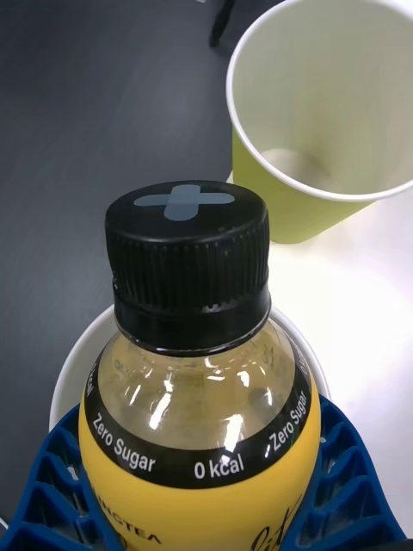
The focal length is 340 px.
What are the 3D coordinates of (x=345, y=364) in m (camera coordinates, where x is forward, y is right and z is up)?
(0.478, 0.199, -0.124)

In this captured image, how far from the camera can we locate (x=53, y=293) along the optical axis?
0.51m

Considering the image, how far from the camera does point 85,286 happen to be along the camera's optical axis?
1.676 feet

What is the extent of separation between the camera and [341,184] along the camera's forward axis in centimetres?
47.3

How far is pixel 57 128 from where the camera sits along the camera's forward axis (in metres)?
0.57

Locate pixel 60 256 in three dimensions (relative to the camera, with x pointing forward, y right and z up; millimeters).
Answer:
(521, -223, 33)

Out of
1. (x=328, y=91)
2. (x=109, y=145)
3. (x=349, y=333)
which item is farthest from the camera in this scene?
(x=109, y=145)

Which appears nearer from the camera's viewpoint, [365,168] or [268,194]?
[268,194]

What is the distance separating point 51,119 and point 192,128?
24.4cm

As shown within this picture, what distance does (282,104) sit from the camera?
425 millimetres

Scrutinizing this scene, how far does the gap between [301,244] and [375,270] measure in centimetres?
11.7

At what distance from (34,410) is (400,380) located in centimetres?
51.9

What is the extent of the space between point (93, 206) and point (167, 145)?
156 millimetres

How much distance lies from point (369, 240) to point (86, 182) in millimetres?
454

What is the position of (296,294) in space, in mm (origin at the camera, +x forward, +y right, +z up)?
(496, 134, -26)

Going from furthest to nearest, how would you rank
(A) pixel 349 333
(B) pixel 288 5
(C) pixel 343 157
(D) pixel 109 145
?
(D) pixel 109 145
(A) pixel 349 333
(C) pixel 343 157
(B) pixel 288 5

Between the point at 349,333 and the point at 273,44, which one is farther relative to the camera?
the point at 349,333

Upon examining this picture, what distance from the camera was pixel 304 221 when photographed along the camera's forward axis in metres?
0.37

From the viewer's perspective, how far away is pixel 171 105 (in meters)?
0.57

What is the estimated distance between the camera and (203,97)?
0.57m

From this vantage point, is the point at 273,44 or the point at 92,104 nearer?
the point at 273,44

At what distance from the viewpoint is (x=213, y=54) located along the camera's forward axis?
1.942 ft

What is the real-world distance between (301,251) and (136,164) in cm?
29.9
